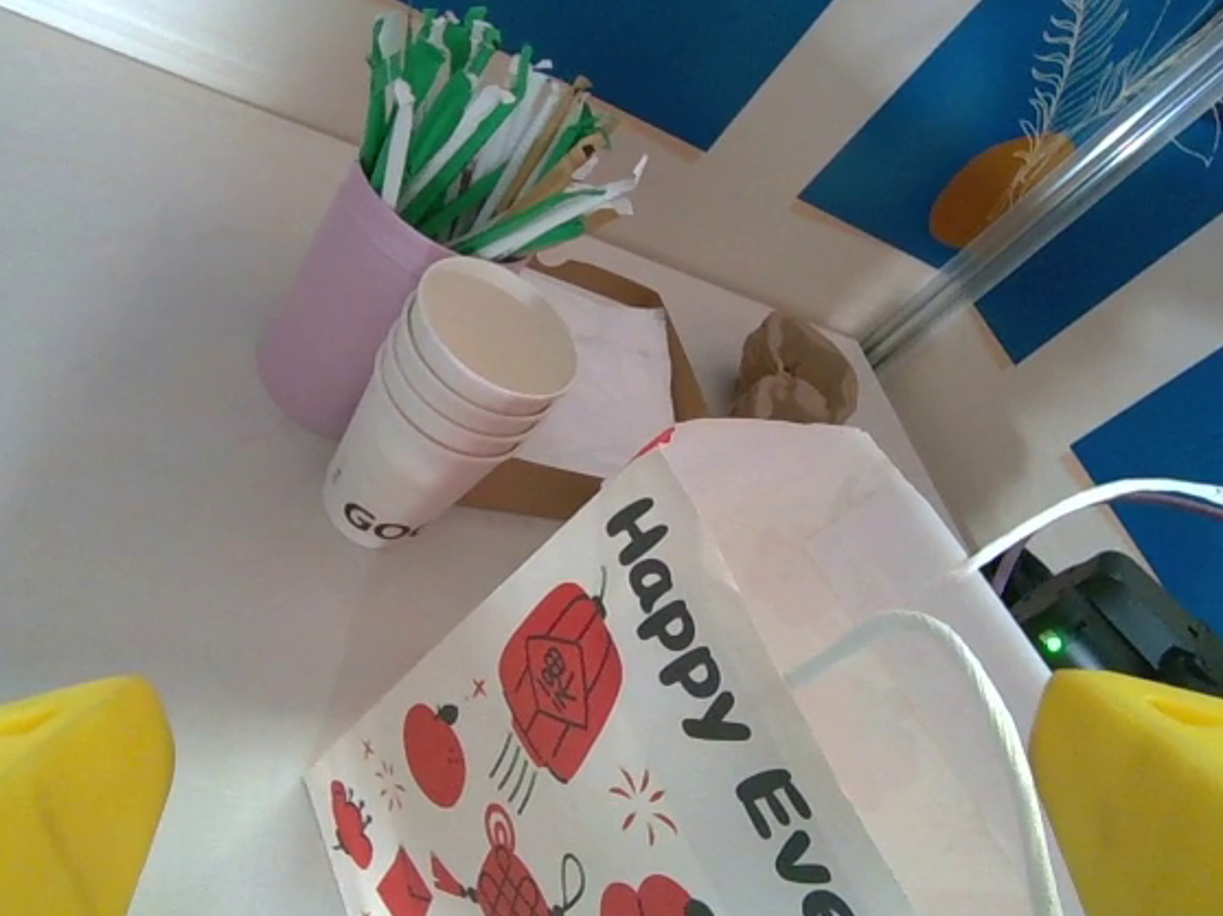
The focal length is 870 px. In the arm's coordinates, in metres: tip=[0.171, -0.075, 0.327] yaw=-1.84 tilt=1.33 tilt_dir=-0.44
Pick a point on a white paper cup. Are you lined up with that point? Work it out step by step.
White paper cup: pixel (492, 338)
Spot straight below the gripper: below the picture
Error right in the picture: about 0.049 m
Error up in the picture: about 0.266 m
Picture right, in the arm's axes = (cos(yaw), sin(yaw)) = (cos(-1.84), sin(-1.84)) = (-0.266, -0.964)
Picture up, in the arm's axes = (-sin(yaw), cos(yaw)) = (0.964, -0.266)
Move = error right * picture right + error up * picture up = 0.049 * (-0.266, -0.964) + 0.266 * (0.964, -0.266) = (0.243, -0.118) m
Target = tip + move = (0.171, -0.075) + (0.243, -0.118) = (0.414, -0.193) m
Distance to move = sqrt(0.243^2 + (-0.118)^2) = 0.270 m
Lined up (within 0.02 m)? 0.270 >= 0.02, so no
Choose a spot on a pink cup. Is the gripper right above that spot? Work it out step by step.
Pink cup: pixel (367, 261)
Spot straight below the gripper: below the picture
Error right in the picture: about -0.010 m
Error up in the picture: about 0.321 m
Picture right, in the arm's axes = (cos(yaw), sin(yaw)) = (cos(-1.84), sin(-1.84)) = (-0.266, -0.964)
Picture up, in the arm's axes = (-sin(yaw), cos(yaw)) = (0.964, -0.266)
Move = error right * picture right + error up * picture up = -0.010 * (-0.266, -0.964) + 0.321 * (0.964, -0.266) = (0.312, -0.076) m
Target = tip + move = (0.171, -0.075) + (0.312, -0.076) = (0.483, -0.151) m
Distance to move = sqrt(0.312^2 + (-0.076)^2) = 0.321 m
Lined up (within 0.02 m)? 0.321 >= 0.02, so no
